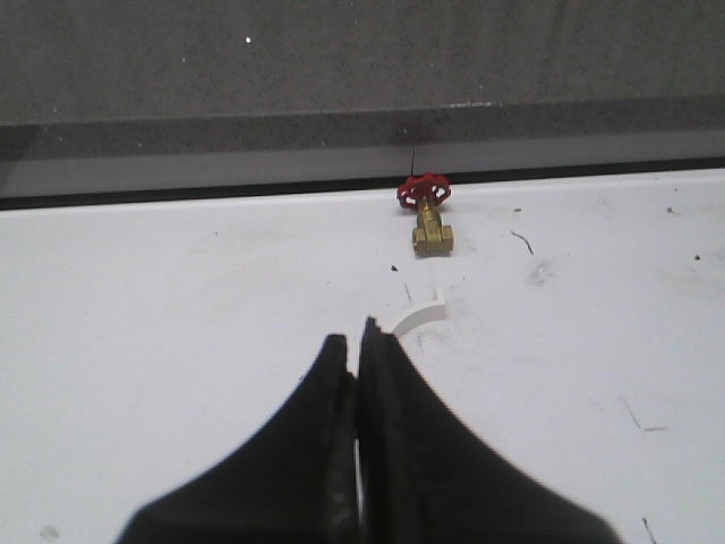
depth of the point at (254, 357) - 428 millimeters
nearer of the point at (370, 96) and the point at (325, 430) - the point at (325, 430)
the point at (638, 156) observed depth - 575 millimeters
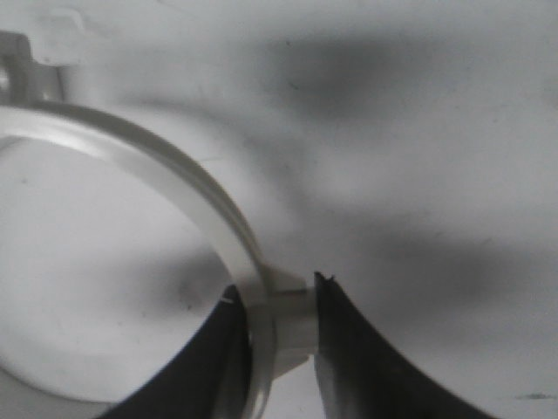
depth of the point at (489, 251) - 165 millimeters
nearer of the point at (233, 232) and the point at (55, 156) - the point at (233, 232)
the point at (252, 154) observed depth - 154 millimeters
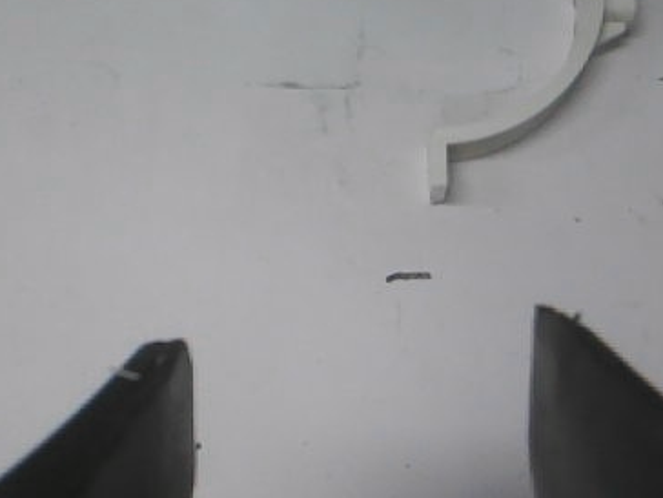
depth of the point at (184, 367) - 110 millimeters
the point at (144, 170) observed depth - 321 millimeters
